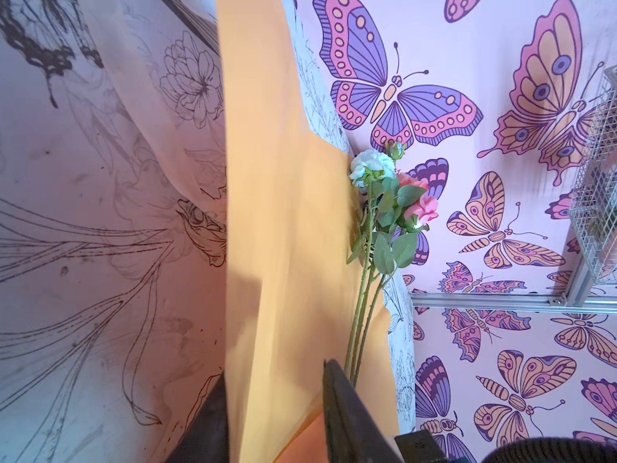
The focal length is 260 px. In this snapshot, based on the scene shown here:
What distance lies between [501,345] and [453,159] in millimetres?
600

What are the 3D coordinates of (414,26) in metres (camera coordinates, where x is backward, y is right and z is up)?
(-0.381, 0.149, 0.273)

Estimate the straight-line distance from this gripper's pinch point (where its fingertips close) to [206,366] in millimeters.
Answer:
96

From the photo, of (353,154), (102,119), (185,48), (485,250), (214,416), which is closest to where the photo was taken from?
(214,416)

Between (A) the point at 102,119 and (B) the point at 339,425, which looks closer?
(B) the point at 339,425

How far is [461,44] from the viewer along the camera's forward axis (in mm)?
393

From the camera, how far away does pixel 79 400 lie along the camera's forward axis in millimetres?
104

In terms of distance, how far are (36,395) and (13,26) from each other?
0.142 metres

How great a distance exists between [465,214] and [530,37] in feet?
1.137

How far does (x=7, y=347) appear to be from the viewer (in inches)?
3.40

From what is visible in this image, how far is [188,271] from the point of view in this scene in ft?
0.520

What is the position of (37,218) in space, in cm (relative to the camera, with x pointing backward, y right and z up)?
(-9.7, -11.3, 0.5)

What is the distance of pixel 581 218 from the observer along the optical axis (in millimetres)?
492

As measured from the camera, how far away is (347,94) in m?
0.464

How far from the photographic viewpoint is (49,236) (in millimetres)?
100

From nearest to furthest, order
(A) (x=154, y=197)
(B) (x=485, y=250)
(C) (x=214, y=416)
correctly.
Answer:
(C) (x=214, y=416)
(A) (x=154, y=197)
(B) (x=485, y=250)

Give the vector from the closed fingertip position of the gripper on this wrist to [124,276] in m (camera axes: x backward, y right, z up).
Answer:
(-0.031, -0.084, 0.027)

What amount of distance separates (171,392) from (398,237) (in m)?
0.382

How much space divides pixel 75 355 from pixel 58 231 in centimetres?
5.1

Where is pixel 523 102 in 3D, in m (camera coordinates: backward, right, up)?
(-0.443, 0.336, 0.191)

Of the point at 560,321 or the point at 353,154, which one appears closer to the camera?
the point at 353,154

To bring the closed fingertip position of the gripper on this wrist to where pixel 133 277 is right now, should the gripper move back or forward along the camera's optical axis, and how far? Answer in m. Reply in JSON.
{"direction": "forward", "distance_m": 0.034}

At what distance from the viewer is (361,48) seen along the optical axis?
1.341ft

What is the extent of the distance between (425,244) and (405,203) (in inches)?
13.79

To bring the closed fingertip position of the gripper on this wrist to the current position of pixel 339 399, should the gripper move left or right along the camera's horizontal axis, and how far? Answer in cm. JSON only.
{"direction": "right", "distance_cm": 1.9}

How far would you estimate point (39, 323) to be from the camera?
0.095 metres
